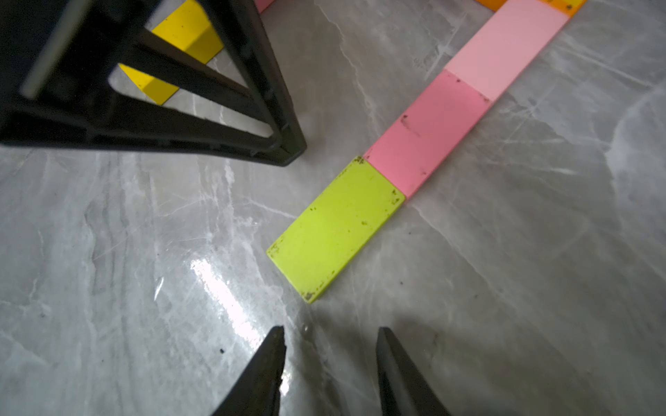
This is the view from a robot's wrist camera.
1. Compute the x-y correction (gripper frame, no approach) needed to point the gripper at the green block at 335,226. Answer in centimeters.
right: 0.2 cm, then up: 3.4 cm
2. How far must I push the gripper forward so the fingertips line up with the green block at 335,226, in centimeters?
approx. 2.7 cm
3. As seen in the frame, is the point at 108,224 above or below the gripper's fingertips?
above
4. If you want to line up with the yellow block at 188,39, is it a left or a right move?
left
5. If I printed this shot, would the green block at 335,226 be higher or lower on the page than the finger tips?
higher
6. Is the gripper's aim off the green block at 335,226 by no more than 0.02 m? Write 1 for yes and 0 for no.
0
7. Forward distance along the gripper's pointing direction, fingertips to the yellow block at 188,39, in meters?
approx. 0.104 m
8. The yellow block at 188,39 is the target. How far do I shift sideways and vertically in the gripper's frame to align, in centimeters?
left: 8.7 cm, then up: 10.9 cm
